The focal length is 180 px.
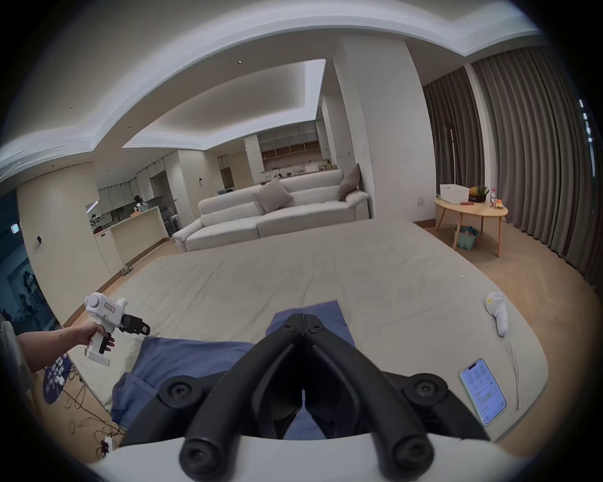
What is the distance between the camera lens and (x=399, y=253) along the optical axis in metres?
0.64

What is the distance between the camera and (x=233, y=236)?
2129 millimetres

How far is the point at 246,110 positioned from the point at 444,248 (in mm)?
4810

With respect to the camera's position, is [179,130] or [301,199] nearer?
[301,199]

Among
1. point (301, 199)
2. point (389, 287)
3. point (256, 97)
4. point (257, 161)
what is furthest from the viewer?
point (257, 161)

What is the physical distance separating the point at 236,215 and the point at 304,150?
3760 mm

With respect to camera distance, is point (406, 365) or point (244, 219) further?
point (244, 219)

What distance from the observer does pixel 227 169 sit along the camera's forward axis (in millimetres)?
6376

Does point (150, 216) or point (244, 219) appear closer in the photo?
point (244, 219)

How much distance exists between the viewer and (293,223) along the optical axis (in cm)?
203.8

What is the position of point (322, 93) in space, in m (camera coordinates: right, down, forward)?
(0.432, -3.019, 2.838)

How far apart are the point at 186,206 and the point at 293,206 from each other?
3924 millimetres

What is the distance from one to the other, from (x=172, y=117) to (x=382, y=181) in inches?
157.46

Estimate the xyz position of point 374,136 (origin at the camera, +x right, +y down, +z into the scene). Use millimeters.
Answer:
(727, -1036, 1468)

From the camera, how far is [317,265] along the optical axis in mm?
698

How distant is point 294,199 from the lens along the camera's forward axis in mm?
2446

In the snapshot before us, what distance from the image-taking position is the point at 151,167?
158.11 inches

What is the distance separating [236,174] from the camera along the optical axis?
634.7cm

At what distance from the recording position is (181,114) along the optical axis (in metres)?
2.50

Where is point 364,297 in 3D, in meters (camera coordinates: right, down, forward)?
(0.185, 0.164, 0.482)

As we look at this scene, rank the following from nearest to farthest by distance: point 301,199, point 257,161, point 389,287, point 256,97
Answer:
point 389,287 < point 301,199 < point 256,97 < point 257,161

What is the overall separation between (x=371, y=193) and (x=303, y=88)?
3.07 meters

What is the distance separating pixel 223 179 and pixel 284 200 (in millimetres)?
5481
